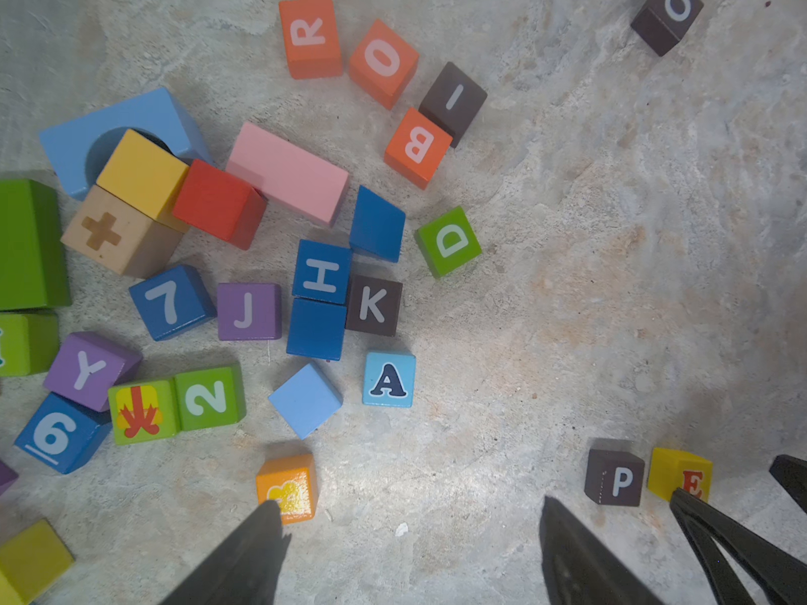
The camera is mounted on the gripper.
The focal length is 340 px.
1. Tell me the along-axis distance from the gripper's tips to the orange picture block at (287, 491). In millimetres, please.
60 mm
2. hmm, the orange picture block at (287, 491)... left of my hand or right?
left
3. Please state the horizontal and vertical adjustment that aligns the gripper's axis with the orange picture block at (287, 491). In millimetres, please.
68 mm to the left and 72 mm down
